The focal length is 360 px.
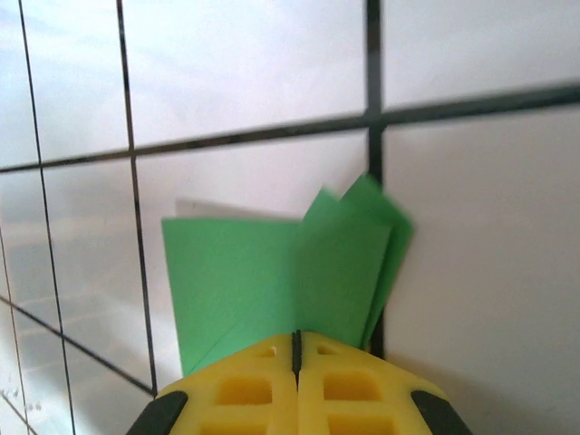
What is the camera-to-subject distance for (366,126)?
0.077 m

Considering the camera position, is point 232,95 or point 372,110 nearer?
point 372,110

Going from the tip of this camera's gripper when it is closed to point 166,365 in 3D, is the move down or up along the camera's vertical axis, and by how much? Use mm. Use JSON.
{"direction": "down", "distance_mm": 23}

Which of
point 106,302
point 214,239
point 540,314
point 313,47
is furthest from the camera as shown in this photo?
point 106,302

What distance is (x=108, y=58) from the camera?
0.457 ft

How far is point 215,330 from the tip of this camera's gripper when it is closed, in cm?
3.4

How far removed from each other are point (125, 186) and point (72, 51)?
0.229ft

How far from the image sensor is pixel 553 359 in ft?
0.201

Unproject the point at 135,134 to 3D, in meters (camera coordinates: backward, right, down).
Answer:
(-0.134, -0.058, -0.033)

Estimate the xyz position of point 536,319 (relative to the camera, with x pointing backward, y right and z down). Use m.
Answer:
(-0.062, 0.043, 0.017)

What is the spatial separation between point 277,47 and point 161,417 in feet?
0.273

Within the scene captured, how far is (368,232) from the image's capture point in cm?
7.9

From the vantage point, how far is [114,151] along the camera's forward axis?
5.72 inches

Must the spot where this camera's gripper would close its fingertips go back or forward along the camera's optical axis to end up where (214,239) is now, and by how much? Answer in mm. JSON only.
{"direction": "forward", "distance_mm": 17}

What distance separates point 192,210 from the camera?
0.118 m

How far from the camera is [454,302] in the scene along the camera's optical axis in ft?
0.231

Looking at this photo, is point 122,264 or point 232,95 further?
point 122,264

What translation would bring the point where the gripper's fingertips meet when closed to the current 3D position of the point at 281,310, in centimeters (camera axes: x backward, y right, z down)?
(-0.4, -0.4, -1.0)

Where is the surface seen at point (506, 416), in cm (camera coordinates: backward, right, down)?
(-6.7, 4.1, 3.7)

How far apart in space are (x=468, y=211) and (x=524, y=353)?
2.7cm

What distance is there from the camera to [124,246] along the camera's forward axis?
5.89 inches

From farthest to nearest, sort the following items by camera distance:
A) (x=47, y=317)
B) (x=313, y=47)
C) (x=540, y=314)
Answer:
(x=47, y=317), (x=313, y=47), (x=540, y=314)

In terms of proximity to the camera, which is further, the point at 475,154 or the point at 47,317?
the point at 47,317

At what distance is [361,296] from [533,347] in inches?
1.31

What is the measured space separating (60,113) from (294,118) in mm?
144

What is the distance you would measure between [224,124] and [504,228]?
7.6 centimetres

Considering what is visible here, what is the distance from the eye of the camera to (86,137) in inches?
6.26
